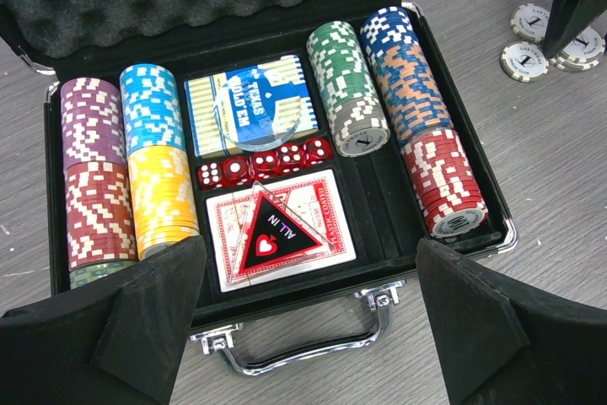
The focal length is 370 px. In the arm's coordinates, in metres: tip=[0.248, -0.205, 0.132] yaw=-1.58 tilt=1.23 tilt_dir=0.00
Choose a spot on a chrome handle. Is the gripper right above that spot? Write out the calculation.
Chrome handle: pixel (382, 295)
Where the gripper would land: (312, 277)
Gap right in the image ≈ 0.043 m
Gap up in the image ≈ -0.010 m
Image right, in the arm's axes = (cos(yaw), sin(yaw)) = (cos(-1.58), sin(-1.58)) = (-0.009, -1.000)
Image up, in the arm's axes = (-sin(yaw), cos(yaw)) = (1.000, -0.009)
Move = gap right · image right + gap up · image up = 0.043 · (-0.009, -1.000) + (-0.010) · (1.000, -0.009) = (-0.010, -0.043) m
New position = tip + move = (0.248, -0.205) + (-0.010, -0.043) = (0.238, -0.248) m
Distance to move = √((-0.010)² + (-0.043)²) = 0.044 m
Lined up (within 0.02 m)? 0.044 ≥ 0.02, so no
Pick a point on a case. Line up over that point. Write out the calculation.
Case: pixel (230, 41)
Where the gripper would land: (312, 277)
Gap right in the image ≈ -0.062 m
Gap up in the image ≈ 0.175 m
Image right, in the arm's axes = (cos(yaw), sin(yaw)) = (cos(-1.58), sin(-1.58)) = (-0.009, -1.000)
Image up, in the arm's axes = (-sin(yaw), cos(yaw)) = (1.000, -0.009)
Move = gap right · image right + gap up · image up = -0.062 · (-0.009, -1.000) + 0.175 · (1.000, -0.009) = (0.176, 0.060) m
New position = tip + move = (0.248, -0.205) + (0.176, 0.060) = (0.424, -0.145) m
Distance to move = √(0.176² + 0.060²) = 0.186 m
Lined up before moving (within 0.02 m)? 0.186 ≥ 0.02, so no
